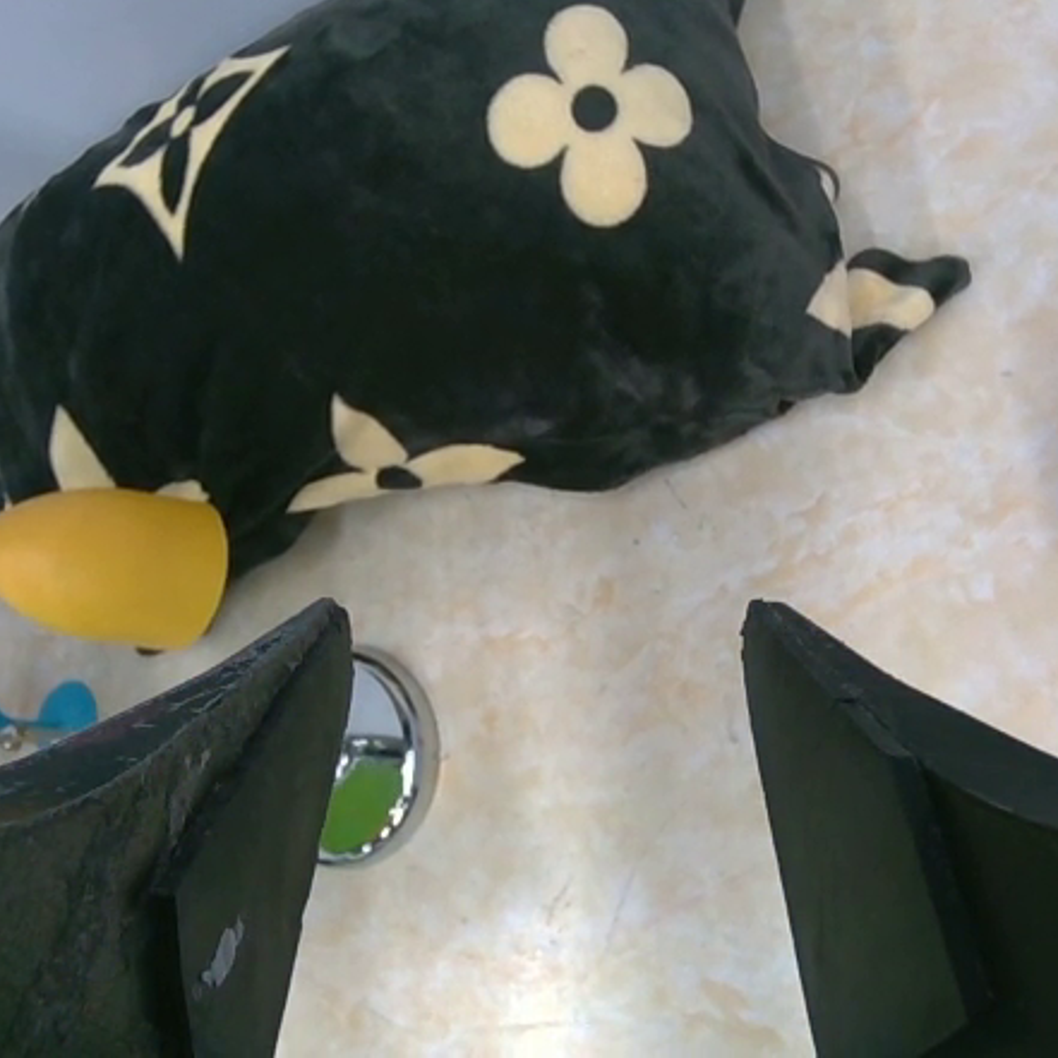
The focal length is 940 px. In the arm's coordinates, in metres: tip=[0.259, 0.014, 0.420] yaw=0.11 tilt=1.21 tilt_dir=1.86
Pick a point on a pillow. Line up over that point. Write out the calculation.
Pillow: at (476, 229)
Spot straight below the gripper: (890, 732)
Offset right in the picture ≈ -0.154 m
Offset up in the picture ≈ 0.238 m
Picture right, in the arm's axes = (cos(yaw), sin(yaw)) = (cos(0.11), sin(0.11)) = (0.994, 0.110)
Picture up, in the arm's axes = (-sin(yaw), cos(yaw)) = (-0.110, 0.994)
Move = offset right × picture right + offset up × picture up = -0.154 × (0.994, 0.110) + 0.238 × (-0.110, 0.994) = (-0.179, 0.220) m
Target = tip + move = (0.259, 0.014) + (-0.179, 0.220) = (0.080, 0.234) m
Distance to move = √((-0.179)² + 0.220²) = 0.284 m
Lined up before the move (within 0.02 m)? 0.284 ≥ 0.02, so no
